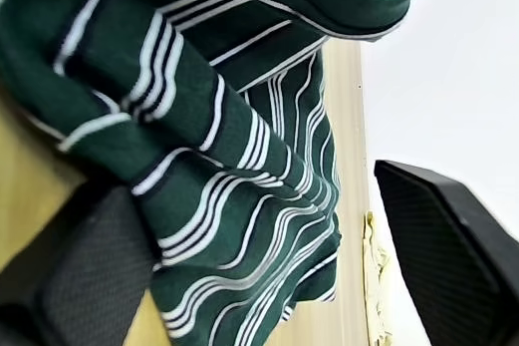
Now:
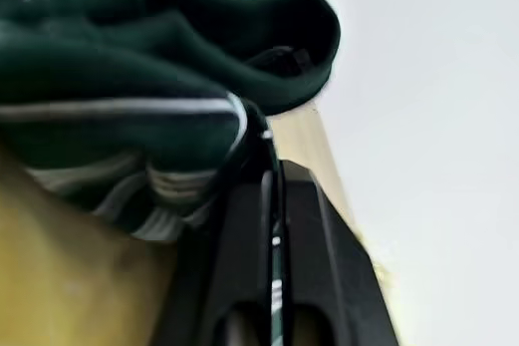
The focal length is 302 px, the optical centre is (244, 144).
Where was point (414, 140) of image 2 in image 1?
[456, 132]
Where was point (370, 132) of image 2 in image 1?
[411, 114]
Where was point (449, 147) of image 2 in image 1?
[491, 147]
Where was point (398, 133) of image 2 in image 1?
[442, 121]
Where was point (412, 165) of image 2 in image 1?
[446, 157]
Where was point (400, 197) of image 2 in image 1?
hidden
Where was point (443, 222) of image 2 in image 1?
hidden
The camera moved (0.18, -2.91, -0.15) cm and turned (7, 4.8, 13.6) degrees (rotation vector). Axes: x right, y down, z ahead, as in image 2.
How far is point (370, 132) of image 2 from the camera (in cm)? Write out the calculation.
In image 1: (411, 114)
Lens distortion: small
With the camera's turn undone = (411, 114) rotated by (-7, -4.8, -13.6) degrees = (371, 118)
Parallax in y = 118 - 132 = -14 px
Pixels from centre = 118 - 144 = -26 px
Depth = (focal length * move down - pixels from centre * move ahead) / parallax = (302 * (-2.91) - (-26) * (-0.15)) / (-14) = (-878.82 - 3.9) / (-14) = -882.72 / (-14) = 63.1 cm
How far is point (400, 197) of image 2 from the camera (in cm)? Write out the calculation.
In image 1: hidden, so can't triangulate
Estimated depth: about 58.5 cm
